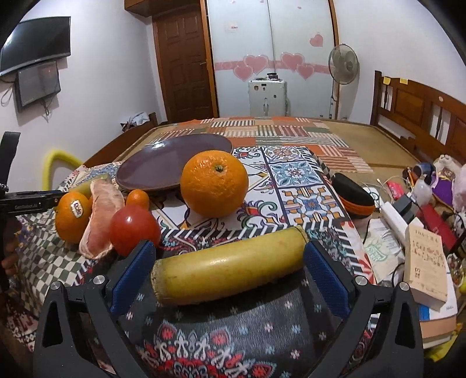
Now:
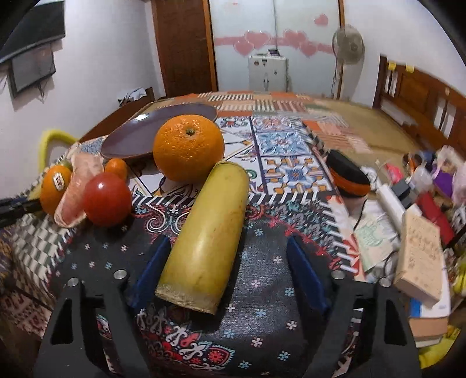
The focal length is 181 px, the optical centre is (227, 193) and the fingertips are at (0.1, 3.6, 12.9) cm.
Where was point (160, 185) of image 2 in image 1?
[185, 217]
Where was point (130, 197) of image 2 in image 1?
[159, 231]
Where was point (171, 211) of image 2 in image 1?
[201, 244]
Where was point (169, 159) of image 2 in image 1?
[200, 195]
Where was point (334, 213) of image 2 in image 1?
[348, 237]
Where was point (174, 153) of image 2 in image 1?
[204, 190]
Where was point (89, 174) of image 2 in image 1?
[110, 204]
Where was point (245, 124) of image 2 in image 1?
[257, 155]
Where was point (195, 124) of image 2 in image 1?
[222, 161]
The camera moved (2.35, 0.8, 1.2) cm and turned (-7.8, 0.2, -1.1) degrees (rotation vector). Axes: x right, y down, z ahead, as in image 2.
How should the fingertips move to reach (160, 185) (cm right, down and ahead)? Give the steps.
Same point in image 1: (185, 217)
Lens distortion: too large to triangulate
Depth by eye: about 17.7 cm
Right of the camera: about -7.0 cm
Down from the camera: about -0.8 cm
Offset = (right, down, depth) - fingertips = (-7.0, -0.8, 17.7) - (0.1, 3.6, 12.9) = (-7.1, -4.4, 4.8) cm
Would the fingertips close on that exact spot? no
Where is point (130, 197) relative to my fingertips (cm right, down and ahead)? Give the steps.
Same point in image 1: (159, 231)
Lens distortion: too large to triangulate
Depth by eye: about 14.1 cm
Right of the camera: about -8.5 cm
Down from the camera: about 0.4 cm
Offset = (right, down, depth) - fingertips = (-8.5, 0.4, 14.1) - (0.1, 3.6, 12.9) = (-8.6, -3.2, 1.2) cm
Would the fingertips close on that exact spot? no
